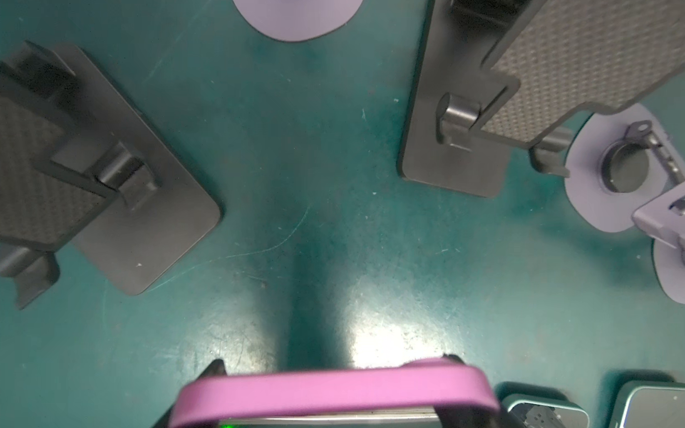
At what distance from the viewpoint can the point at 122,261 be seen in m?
0.15

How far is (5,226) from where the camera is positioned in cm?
9.2

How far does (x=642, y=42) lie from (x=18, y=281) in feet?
0.80

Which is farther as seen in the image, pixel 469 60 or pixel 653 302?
pixel 653 302

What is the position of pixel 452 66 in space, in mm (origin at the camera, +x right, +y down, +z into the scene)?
(66, -83, 174)

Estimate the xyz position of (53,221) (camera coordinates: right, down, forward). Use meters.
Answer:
(-0.111, 0.003, 0.101)

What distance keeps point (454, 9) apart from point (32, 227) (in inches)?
8.96

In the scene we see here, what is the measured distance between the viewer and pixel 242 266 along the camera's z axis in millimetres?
169

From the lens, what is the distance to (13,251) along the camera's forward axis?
0.10m

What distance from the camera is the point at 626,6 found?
91 mm

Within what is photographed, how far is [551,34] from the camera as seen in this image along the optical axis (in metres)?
0.10

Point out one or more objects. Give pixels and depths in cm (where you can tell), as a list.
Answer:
- purple-cased phone (334,394): 5.5 cm
- black textured stand (137,210)

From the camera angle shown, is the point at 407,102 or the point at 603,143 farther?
the point at 603,143

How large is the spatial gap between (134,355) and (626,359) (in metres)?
0.36

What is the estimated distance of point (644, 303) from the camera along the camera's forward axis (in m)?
0.23

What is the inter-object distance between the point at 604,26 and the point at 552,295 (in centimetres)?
17.7

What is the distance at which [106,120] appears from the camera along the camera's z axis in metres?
0.14
